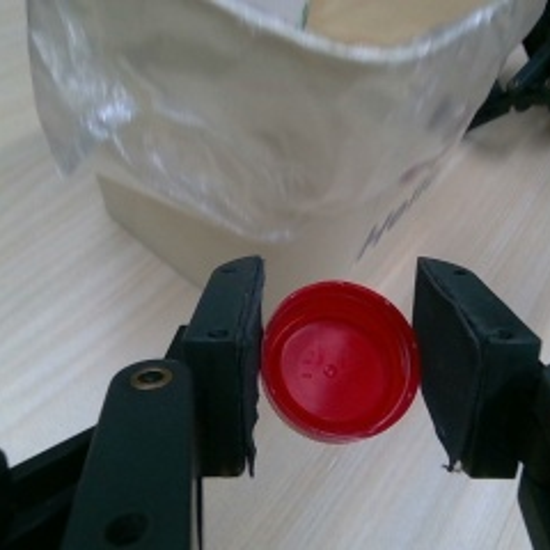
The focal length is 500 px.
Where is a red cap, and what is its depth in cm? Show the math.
Pixel: (340, 365)
Edge pixels: (340, 283), (340, 441)
Size in pixels = 441 - 283 = 158 px
True size: about 3.1 cm
Depth = focal length * true size / size in pixels = 500 * 3.1 / 158 = 9.8 cm
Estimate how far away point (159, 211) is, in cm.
21.7
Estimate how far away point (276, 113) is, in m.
0.129
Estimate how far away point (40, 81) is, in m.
0.161
